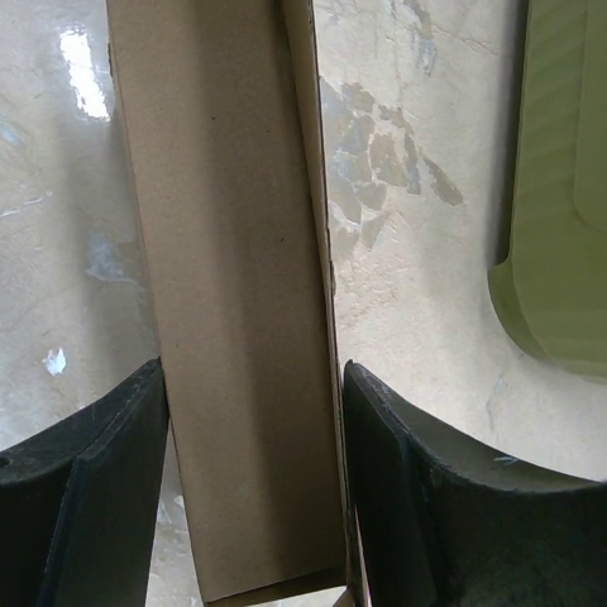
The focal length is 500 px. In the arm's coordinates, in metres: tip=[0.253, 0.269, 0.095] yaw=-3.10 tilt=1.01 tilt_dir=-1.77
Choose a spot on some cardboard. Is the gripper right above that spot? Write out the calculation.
Cardboard: at (210, 75)
Spot straight below the gripper: (256, 371)
Gap right in the picture ≈ -0.020 m
Gap up in the picture ≈ 0.079 m
Picture right, in the arm's axes = (cos(yaw), sin(yaw)) = (cos(-3.10), sin(-3.10)) = (-0.999, -0.042)
Picture up, in the arm's axes = (-sin(yaw), cos(yaw)) = (0.042, -0.999)
Move = gap right × picture right + gap up × picture up = -0.020 × (-0.999, -0.042) + 0.079 × (0.042, -0.999) = (0.023, -0.078) m
Target = tip + move = (0.253, 0.269) + (0.023, -0.078) = (0.276, 0.191) m
Distance to move = √(0.023² + (-0.078)²) = 0.081 m
Lined up (within 0.02 m)? 0.081 ≥ 0.02, so no
